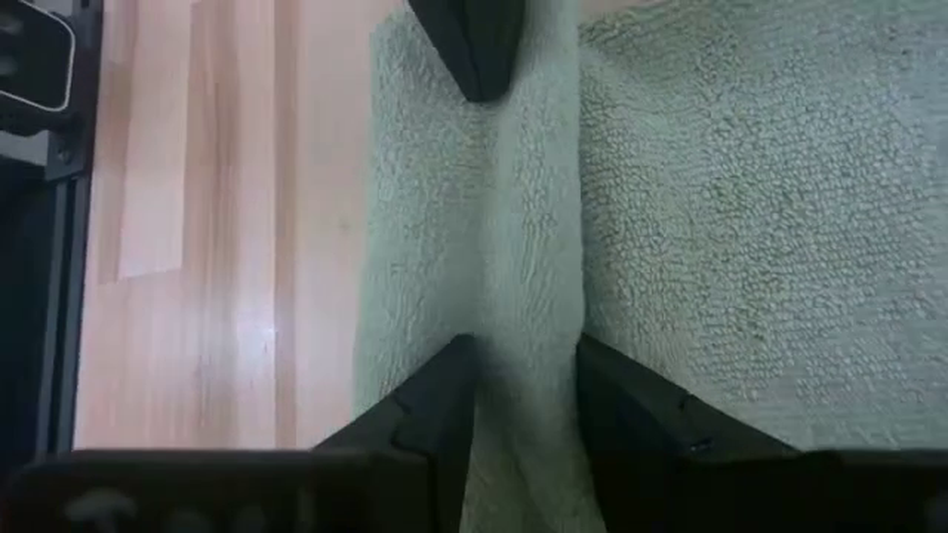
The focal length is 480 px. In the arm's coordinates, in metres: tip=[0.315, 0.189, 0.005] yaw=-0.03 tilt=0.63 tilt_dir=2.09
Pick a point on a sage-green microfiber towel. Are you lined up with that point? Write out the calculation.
Sage-green microfiber towel: at (686, 205)
Spot straight below the gripper: (522, 350)
Error right in the picture ≈ 0.038 m
Error up in the picture ≈ 0.034 m
Picture right, in the arm's axes = (cos(yaw), sin(yaw)) = (cos(-0.03), sin(-0.03)) = (1.000, -0.030)
Picture up, in the arm's axes = (-sin(yaw), cos(yaw)) = (0.030, 1.000)
Move = error right × picture right + error up × picture up = 0.038 × (1.000, -0.030) + 0.034 × (0.030, 1.000) = (0.039, 0.033) m
New position = tip + move = (0.315, 0.189) + (0.039, 0.033) = (0.354, 0.222) m
Distance to move = √(0.039² + 0.033²) = 0.051 m
Lined up (within 0.02 m)? 0.051 ≥ 0.02, so no
